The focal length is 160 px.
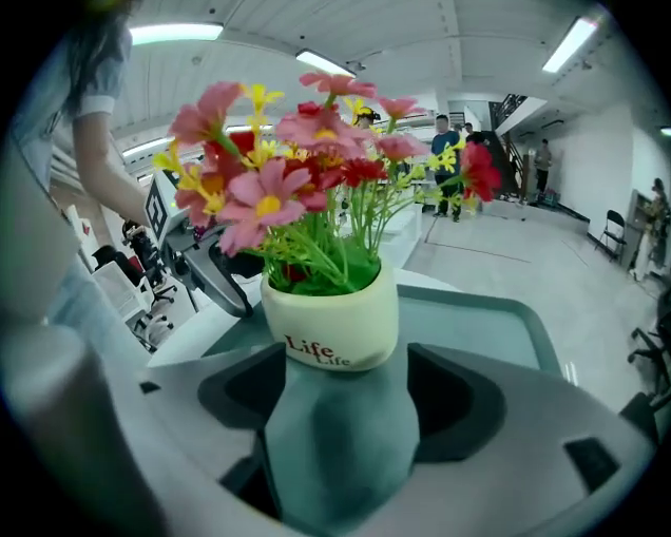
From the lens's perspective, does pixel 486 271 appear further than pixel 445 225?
No

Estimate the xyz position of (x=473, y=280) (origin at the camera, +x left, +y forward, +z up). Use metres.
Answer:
(-1.204, 1.131, -0.109)

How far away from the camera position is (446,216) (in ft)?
8.000

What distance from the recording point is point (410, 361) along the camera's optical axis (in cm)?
7.5

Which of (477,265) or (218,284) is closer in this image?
(218,284)

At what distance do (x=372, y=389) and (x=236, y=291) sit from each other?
152 millimetres

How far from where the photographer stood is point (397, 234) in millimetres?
1169

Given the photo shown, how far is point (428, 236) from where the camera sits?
6.239 feet

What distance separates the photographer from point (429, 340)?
15.0 cm

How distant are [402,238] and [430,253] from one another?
591mm

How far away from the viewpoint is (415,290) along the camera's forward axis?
201mm

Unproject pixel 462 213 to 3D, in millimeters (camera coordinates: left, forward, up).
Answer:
(-2460, 2489, 1056)

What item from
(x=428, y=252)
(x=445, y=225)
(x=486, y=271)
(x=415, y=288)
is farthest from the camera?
(x=445, y=225)

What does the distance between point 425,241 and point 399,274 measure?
190.6 centimetres

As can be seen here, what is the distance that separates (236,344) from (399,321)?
0.210 m

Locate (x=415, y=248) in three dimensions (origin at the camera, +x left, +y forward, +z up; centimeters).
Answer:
(-91.4, 170.3, 22.8)

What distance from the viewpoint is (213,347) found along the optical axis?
17.0cm

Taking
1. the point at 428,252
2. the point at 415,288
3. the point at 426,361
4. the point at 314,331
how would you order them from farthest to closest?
the point at 428,252 > the point at 415,288 > the point at 314,331 > the point at 426,361

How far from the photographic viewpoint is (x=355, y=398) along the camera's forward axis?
11.7cm

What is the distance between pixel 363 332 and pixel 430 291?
0.135 meters

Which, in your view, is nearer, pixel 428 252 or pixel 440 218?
pixel 428 252

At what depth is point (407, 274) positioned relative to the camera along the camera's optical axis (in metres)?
0.250

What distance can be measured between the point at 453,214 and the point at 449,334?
9.660ft
